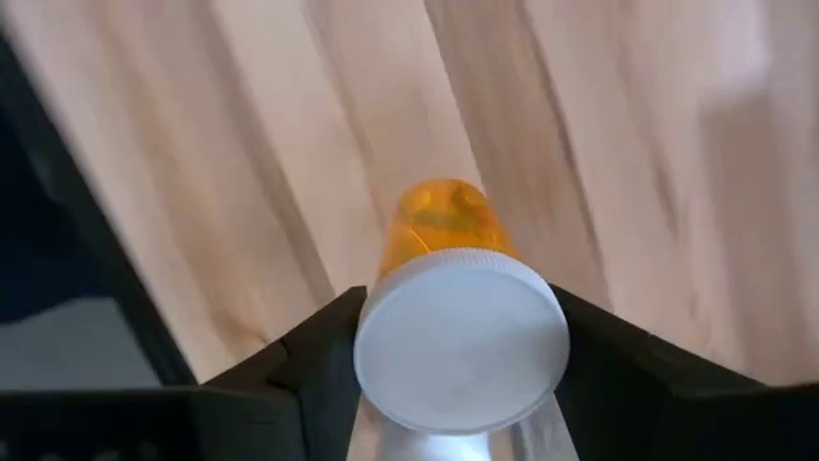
Quick check: width of the white cap located at (462, 352)? In meters, please. Reply in plain English.
Something like 0.041m.
